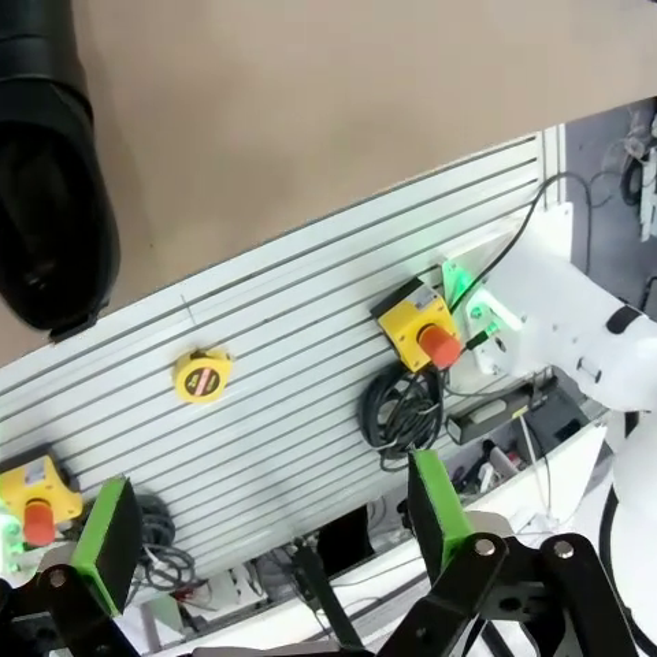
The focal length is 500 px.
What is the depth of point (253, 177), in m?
0.311
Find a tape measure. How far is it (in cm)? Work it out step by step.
Position in the image: (200, 370)
Opposite edges: (174, 376), (227, 376)
Apparent size = 227 - 174 = 53 px
Actual size ~ 5.8 cm
Distance from the camera = focal length * actual size / apparent size = 500 * 5.8 / 53 = 54.7 cm
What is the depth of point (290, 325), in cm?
56.5
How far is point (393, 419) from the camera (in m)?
0.674
